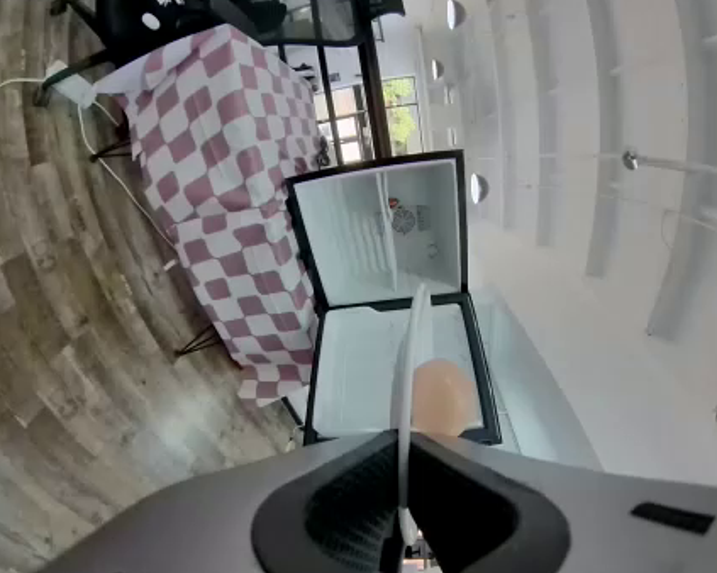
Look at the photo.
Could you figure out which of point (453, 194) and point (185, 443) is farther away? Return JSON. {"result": "point (185, 443)"}
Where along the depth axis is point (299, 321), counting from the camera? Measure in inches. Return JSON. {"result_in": 28.8}
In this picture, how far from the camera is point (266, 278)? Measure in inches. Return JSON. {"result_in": 27.0}
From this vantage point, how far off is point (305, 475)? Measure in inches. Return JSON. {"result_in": 2.6}
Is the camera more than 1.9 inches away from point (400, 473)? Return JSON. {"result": true}
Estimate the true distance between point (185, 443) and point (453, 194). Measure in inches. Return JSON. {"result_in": 57.0}
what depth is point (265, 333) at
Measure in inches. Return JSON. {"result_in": 30.6}
